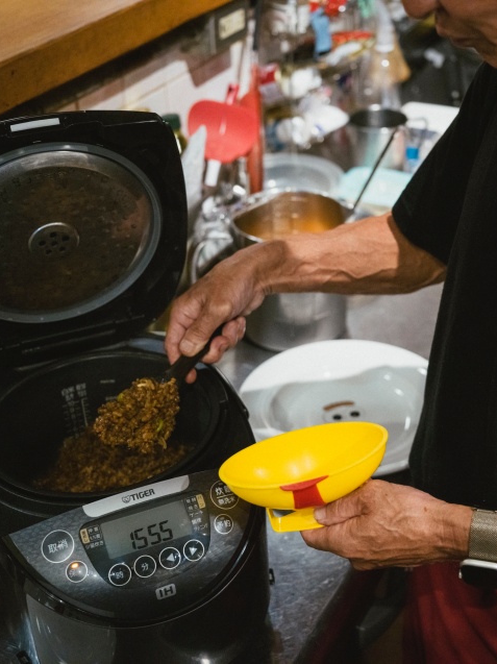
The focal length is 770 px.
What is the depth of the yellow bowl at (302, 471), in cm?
83.0
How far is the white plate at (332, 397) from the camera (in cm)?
140.7
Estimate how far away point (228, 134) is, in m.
1.72
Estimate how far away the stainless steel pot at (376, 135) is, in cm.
216.6
